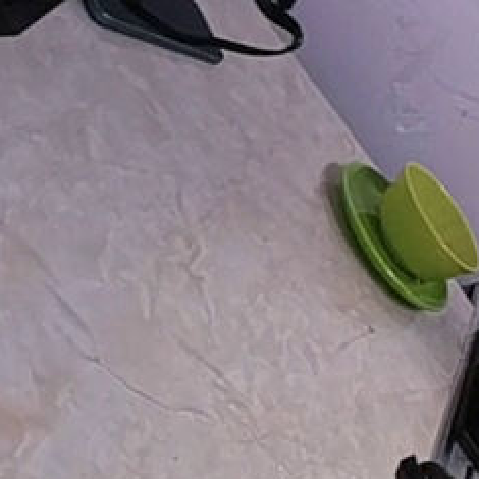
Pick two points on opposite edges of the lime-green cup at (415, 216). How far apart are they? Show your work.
True size ≈ 9.5 cm
Endpoints: (393, 183), (456, 277)
Size in pixels = sqrt((456 - 393)^2 + (277 - 183)^2) = 113 px
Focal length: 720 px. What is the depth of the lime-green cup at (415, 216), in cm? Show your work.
Distance = focal length * true size / size in pixels = 720 * 9.5 / 113 = 60.5 cm
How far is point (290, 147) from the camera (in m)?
0.594
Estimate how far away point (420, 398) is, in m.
0.493
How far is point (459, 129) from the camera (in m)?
0.754
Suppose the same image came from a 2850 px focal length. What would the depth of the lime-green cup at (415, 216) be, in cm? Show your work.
Distance = focal length * true size / size in pixels = 2850 * 9.5 / 113 = 239.6 cm
